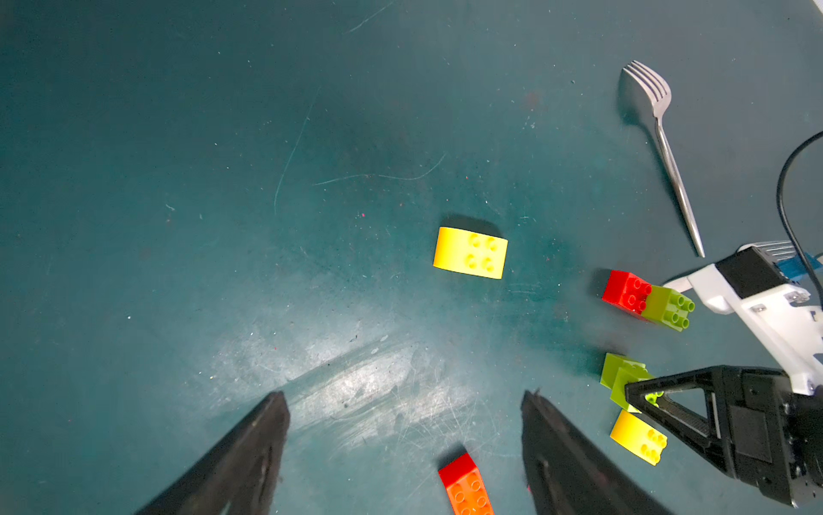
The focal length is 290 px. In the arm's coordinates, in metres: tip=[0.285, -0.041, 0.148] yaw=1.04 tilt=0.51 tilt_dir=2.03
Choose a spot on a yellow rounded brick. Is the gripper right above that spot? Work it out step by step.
Yellow rounded brick: at (470, 252)
Spot straight below the gripper: (356, 309)
Gap right in the picture ≈ 0.089 m
Gap up in the picture ≈ 0.040 m
Picture right, in the arm's axes = (cos(yaw), sin(yaw)) = (cos(1.04), sin(1.04)) = (0.506, 0.862)
Picture up, in the arm's axes = (-sin(yaw), cos(yaw)) = (-0.862, 0.506)
Move = gap right × picture right + gap up × picture up = 0.089 × (0.506, 0.862) + 0.040 × (-0.862, 0.506) = (0.011, 0.097) m
Goal = tip + move = (0.285, -0.041) + (0.011, 0.097) = (0.296, 0.056) m
Length of the move = √(0.011² + 0.097²) = 0.098 m
Lined up (within 0.02 m)? 0.098 ≥ 0.02, so no
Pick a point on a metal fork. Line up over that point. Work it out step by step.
Metal fork: at (656, 86)
Spot straight below the gripper: (356, 309)
Gap right in the picture ≈ 0.291 m
Gap up in the picture ≈ 0.187 m
Picture right, in the arm's axes = (cos(yaw), sin(yaw)) = (cos(1.04), sin(1.04)) = (0.506, 0.862)
Picture up, in the arm's axes = (-sin(yaw), cos(yaw)) = (-0.862, 0.506)
Move = gap right × picture right + gap up × picture up = 0.291 × (0.506, 0.862) + 0.187 × (-0.862, 0.506) = (-0.014, 0.345) m
Goal = tip + move = (0.285, -0.041) + (-0.014, 0.345) = (0.271, 0.304) m
Length of the move = √((-0.014)² + 0.345²) = 0.345 m
Already lined up (within 0.02 m)? 0.345 ≥ 0.02, so no
